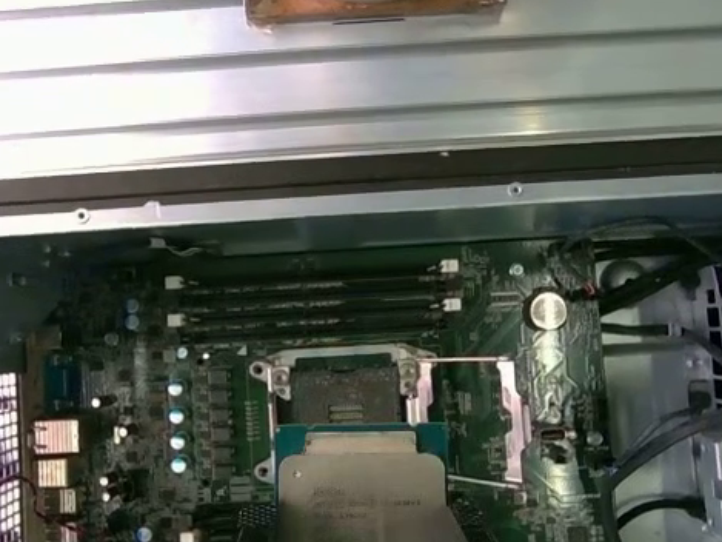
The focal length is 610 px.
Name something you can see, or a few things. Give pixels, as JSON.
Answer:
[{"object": "cpu cover", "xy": [510, 413]}]

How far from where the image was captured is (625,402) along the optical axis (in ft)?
1.158

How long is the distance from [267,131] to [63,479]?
8.74 inches

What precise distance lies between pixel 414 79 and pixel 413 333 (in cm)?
15.3

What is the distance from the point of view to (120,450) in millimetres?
325

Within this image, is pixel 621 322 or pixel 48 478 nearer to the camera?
pixel 48 478

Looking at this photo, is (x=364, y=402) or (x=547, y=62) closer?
(x=364, y=402)

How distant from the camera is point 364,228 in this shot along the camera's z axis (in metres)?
0.287

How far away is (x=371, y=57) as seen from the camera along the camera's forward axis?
1.226 ft

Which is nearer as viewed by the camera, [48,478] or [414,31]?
[48,478]

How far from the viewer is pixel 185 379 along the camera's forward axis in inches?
12.98

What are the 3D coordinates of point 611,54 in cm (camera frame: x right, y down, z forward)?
(15.0, -12.9, 37.6)

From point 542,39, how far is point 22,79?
317 mm

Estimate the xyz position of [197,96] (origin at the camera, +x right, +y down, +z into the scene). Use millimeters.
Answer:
(-99, -106, 367)

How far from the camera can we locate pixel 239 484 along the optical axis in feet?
1.070

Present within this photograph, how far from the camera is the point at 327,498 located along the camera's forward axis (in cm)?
15.6

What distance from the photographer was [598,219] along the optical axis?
296mm

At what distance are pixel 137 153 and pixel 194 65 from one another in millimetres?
64
